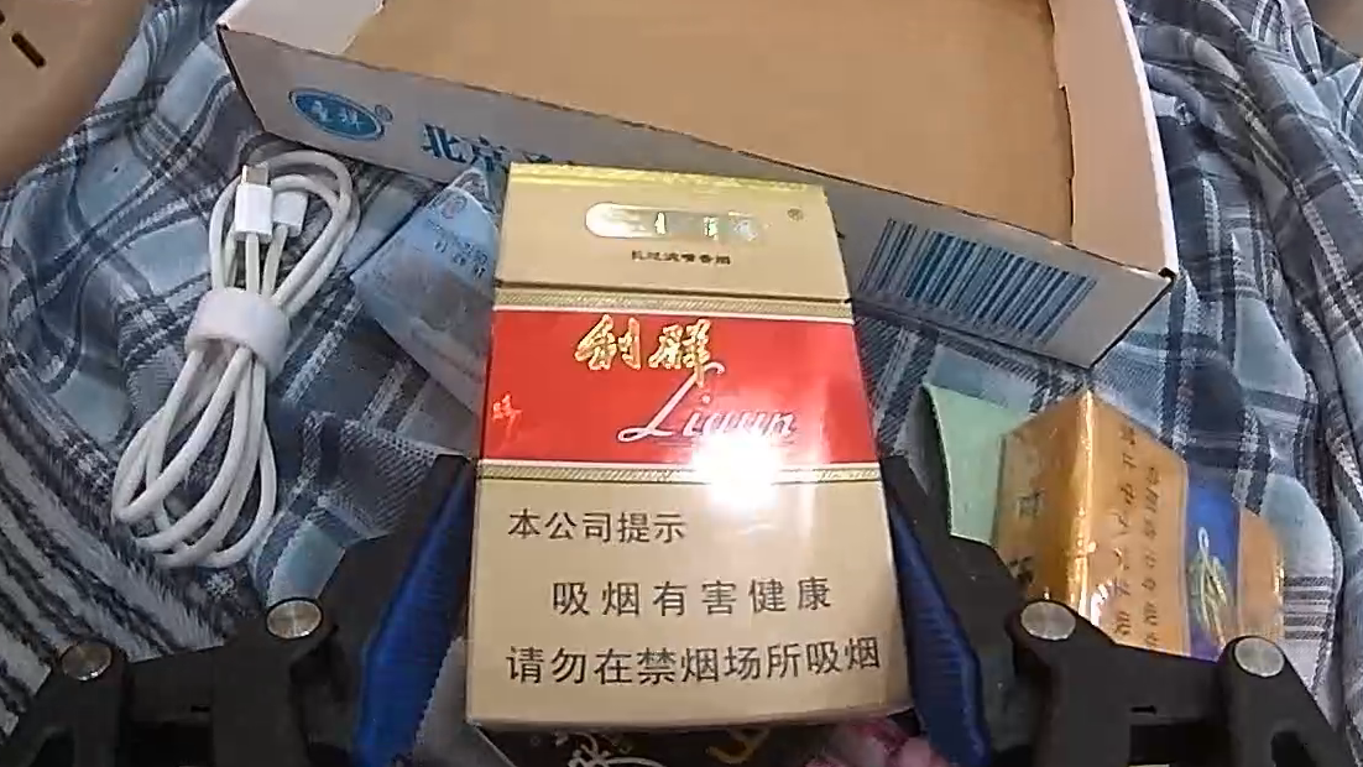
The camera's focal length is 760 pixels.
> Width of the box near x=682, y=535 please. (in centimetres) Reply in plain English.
The true width of the box near x=682, y=535 is 5.4 centimeters.
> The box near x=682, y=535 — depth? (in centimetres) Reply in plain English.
From the viewpoint of this photo, the box near x=682, y=535 is 9.2 centimeters away.
